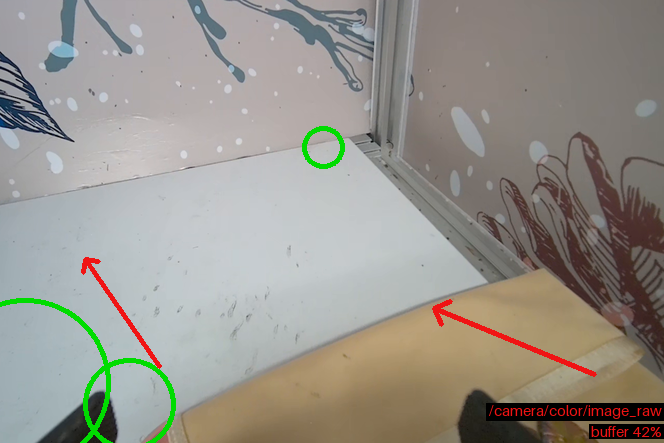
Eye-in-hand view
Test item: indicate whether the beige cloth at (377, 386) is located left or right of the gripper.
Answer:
right
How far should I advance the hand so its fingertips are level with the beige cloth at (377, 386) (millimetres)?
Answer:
71 mm
